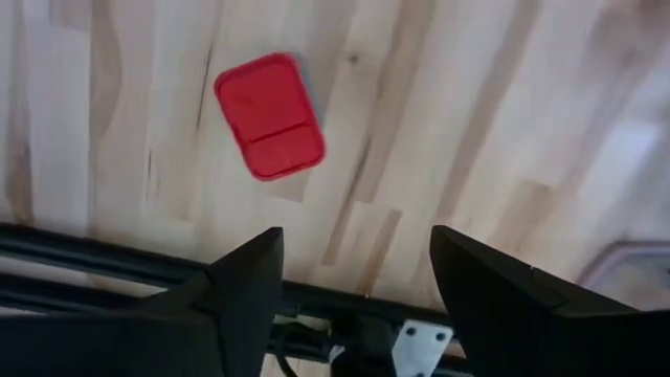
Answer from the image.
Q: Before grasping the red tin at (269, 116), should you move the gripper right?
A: No.
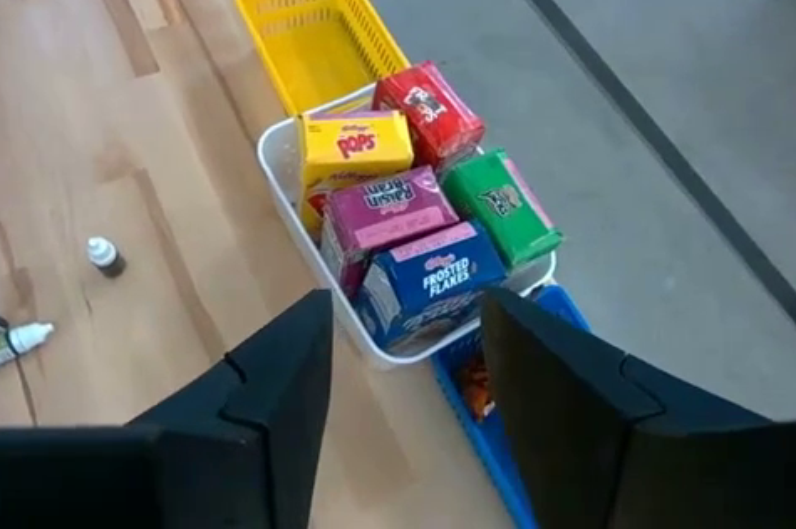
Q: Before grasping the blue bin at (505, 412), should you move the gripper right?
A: Yes.
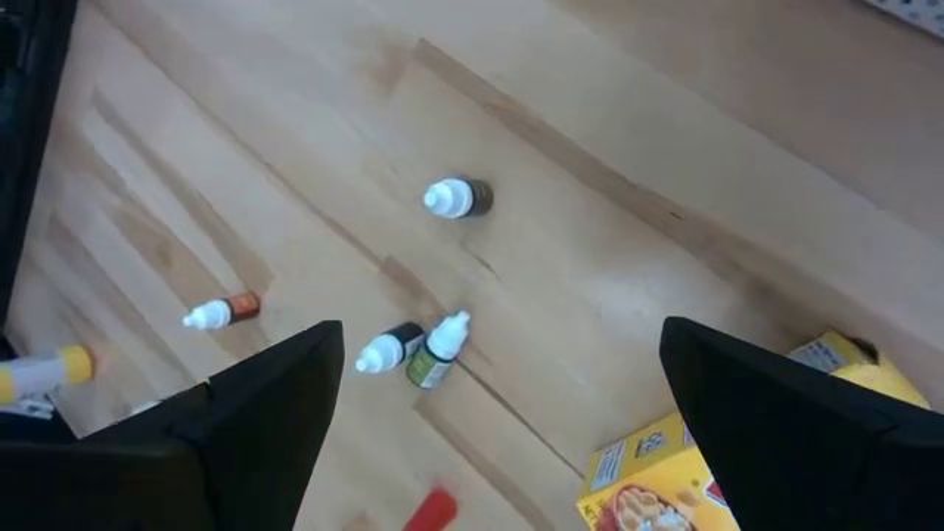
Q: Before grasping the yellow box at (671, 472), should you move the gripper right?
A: Yes.
